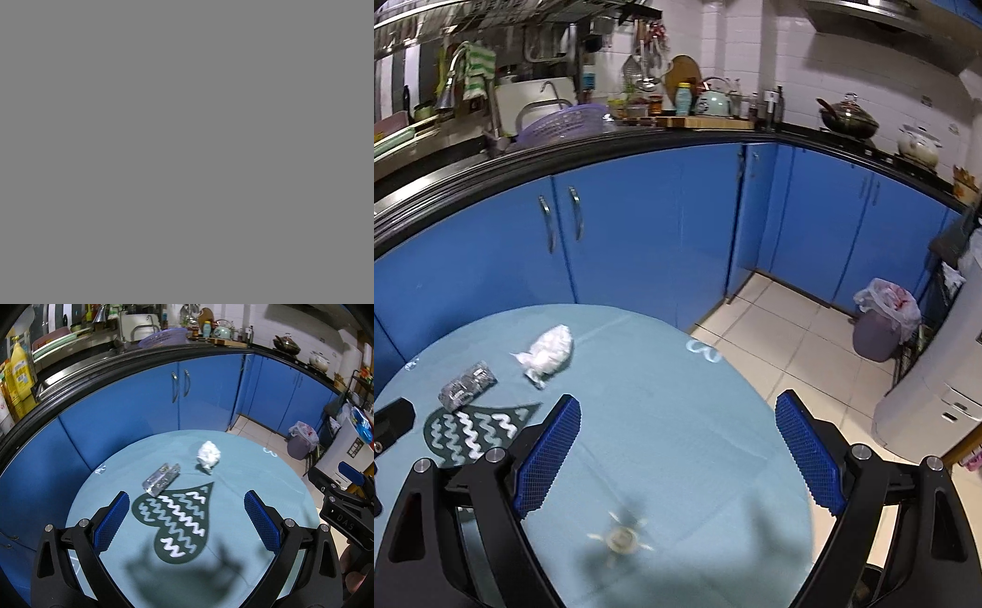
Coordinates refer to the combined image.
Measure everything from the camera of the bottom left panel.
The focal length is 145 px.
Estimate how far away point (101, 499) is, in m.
0.243
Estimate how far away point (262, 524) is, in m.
0.076
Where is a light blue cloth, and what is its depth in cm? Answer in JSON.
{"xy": [257, 472], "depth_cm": 29.4}
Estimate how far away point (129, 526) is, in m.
0.212
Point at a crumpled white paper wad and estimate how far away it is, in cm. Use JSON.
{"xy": [209, 454], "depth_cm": 29.2}
